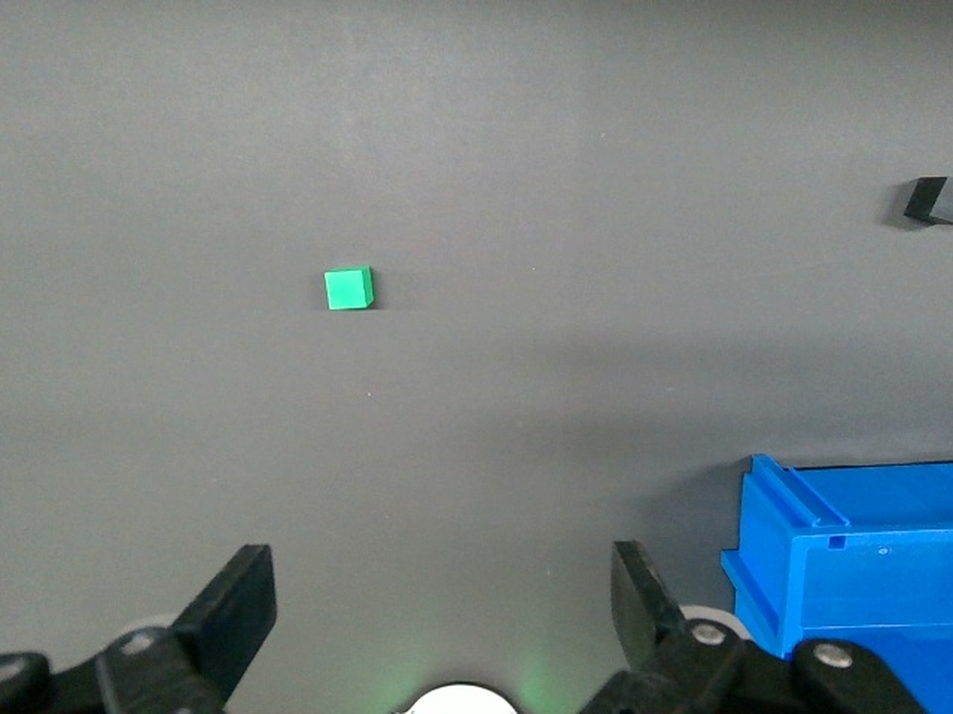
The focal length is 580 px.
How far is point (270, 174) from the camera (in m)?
0.55
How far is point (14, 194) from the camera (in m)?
0.56
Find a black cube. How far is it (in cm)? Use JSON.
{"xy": [929, 201], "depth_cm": 51.1}
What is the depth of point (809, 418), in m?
0.59
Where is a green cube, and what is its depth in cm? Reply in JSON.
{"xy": [347, 287], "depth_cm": 54.0}
